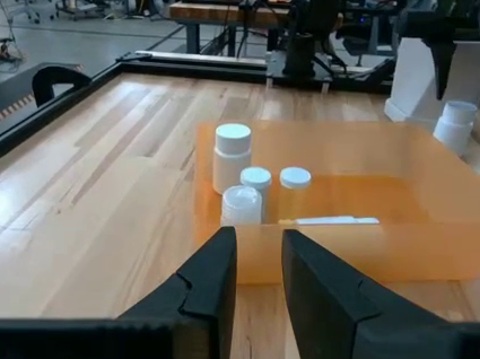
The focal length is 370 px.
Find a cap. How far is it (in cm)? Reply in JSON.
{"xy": [296, 177], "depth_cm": 31.8}
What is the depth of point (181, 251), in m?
0.327
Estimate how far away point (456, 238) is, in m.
0.273
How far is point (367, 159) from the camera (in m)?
0.439
